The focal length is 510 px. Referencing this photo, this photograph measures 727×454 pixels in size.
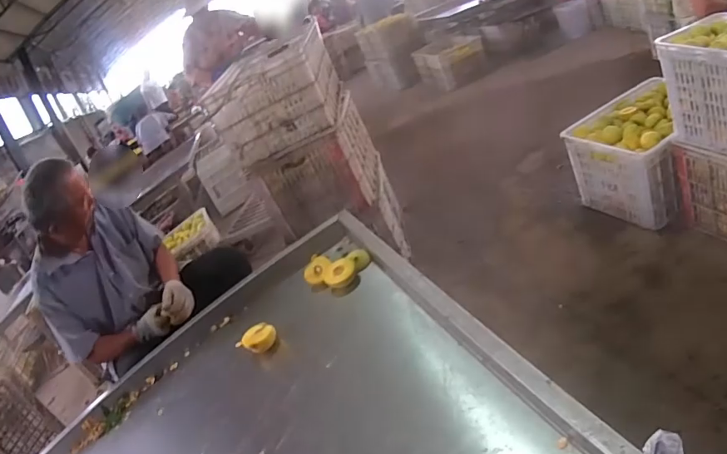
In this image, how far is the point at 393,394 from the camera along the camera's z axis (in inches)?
28.51

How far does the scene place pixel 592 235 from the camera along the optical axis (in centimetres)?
143.9

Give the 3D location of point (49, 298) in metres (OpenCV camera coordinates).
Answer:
(-0.873, 0.146, 1.187)

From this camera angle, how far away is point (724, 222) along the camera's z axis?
3.478 ft

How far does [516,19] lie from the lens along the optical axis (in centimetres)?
289.7

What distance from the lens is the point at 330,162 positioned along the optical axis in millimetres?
1457

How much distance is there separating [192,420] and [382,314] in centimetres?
44.3

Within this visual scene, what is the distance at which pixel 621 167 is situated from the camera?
1254mm

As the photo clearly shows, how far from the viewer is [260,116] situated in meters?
1.408

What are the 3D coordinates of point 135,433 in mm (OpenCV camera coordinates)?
(-532, 415, 986)

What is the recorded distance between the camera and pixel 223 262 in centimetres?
139.6

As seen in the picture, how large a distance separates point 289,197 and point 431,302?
827 millimetres

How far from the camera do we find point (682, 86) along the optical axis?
0.989 m

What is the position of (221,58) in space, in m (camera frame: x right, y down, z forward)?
(-0.819, -0.912, 2.623)
